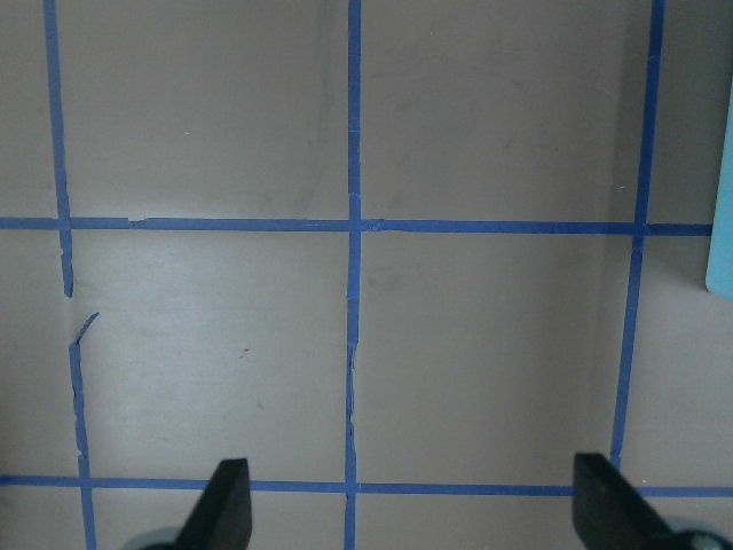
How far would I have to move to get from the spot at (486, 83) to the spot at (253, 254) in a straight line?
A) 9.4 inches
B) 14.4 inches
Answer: A)
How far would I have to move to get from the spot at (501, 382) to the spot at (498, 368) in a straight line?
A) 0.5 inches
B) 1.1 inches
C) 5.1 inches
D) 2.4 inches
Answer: A)
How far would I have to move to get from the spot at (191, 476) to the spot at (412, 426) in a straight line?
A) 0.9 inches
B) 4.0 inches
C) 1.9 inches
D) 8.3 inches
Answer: D)
